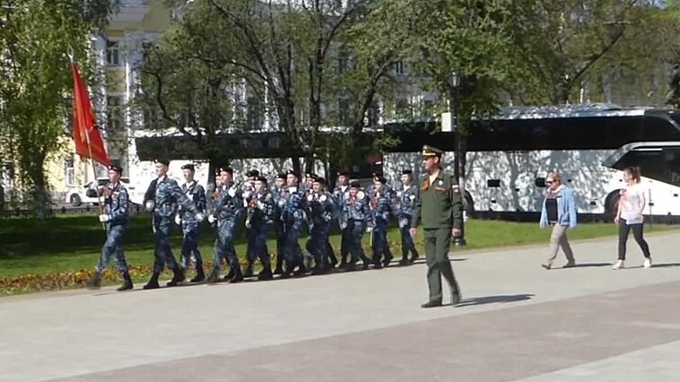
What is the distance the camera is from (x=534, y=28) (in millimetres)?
40896

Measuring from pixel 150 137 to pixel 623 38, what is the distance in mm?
23674

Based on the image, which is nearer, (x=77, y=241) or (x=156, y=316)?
(x=156, y=316)

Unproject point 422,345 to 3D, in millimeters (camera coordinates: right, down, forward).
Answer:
(836, 1582, 12722)

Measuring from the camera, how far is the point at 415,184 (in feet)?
89.9

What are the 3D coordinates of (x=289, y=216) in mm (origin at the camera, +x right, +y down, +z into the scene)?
(-899, 454, 21913)

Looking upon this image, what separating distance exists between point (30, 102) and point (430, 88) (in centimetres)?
1816

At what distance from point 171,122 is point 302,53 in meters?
5.38

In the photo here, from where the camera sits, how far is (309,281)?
2132 centimetres

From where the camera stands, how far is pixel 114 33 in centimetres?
6213

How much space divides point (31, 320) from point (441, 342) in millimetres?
5551

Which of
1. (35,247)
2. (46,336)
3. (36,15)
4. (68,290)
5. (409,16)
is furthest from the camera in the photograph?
(409,16)

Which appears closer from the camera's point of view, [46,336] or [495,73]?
[46,336]

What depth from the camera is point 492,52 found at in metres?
39.1

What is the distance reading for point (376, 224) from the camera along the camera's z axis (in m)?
23.9

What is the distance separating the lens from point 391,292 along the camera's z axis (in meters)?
18.7

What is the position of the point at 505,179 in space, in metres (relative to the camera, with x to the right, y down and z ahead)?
(5.98, -0.41, 45.22)

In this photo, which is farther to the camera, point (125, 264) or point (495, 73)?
point (495, 73)

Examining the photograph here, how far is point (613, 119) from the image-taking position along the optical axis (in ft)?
137

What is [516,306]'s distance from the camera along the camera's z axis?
54.0ft

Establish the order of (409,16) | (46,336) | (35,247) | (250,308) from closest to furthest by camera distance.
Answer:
(46,336) < (250,308) < (35,247) < (409,16)

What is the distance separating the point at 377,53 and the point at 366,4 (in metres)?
2.06

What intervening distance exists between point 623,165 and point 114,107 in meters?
16.7
